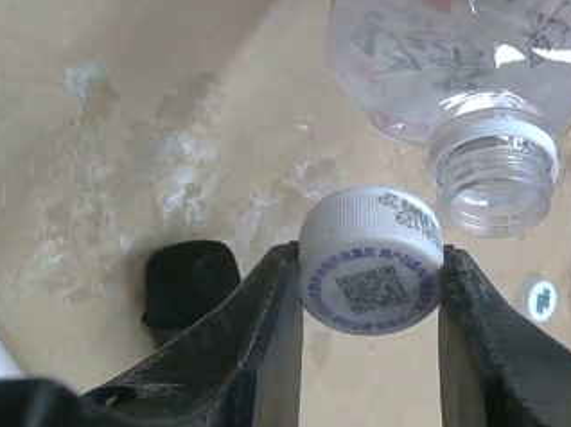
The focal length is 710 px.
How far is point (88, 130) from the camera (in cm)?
32.0
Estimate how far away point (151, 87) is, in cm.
33.6
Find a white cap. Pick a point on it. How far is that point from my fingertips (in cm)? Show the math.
Where the fingertips would meet: at (372, 264), depth ≈ 14.9 cm
White cap: at (368, 259), depth ≈ 13.2 cm
Ahead = object depth - fingertip depth = 13.2 - 14.9 = -1.7 cm
Right of the fingertips ≈ 0.0 cm
Down from the fingertips ≈ -0.3 cm
Distance = √(ahead² + right² + down²) = √((-1.7)² + 0.0² + (-0.3)²) = 1.7 cm
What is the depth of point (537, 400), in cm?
6.9
